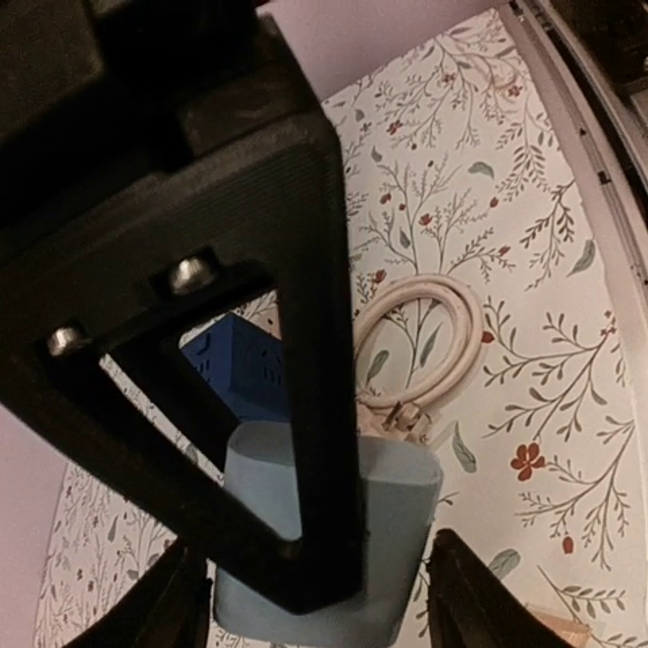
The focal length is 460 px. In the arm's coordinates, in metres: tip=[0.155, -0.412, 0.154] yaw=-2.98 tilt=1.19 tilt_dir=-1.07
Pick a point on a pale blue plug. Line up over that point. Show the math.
Pale blue plug: pixel (396, 528)
Going straight down, the gripper lands at: (318, 556)
Offset right in the image ≈ 0.024 m
Offset up in the image ≈ 0.002 m
Image right, in the arm's axes = (cos(yaw), sin(yaw)) = (cos(-2.98), sin(-2.98)) = (-0.987, -0.161)
Image up, in the arm's axes = (-sin(yaw), cos(yaw)) = (0.161, -0.987)
Move = offset right * image right + offset up * image up = 0.024 * (-0.987, -0.161) + 0.002 * (0.161, -0.987) = (-0.023, -0.006) m
New position = tip + move = (0.155, -0.412) + (-0.023, -0.006) = (0.132, -0.418) m
Length of the move = sqrt((-0.023)^2 + (-0.006)^2) = 0.024 m
Lined up before moving (within 0.02 m)? 0.024 >= 0.02, so no
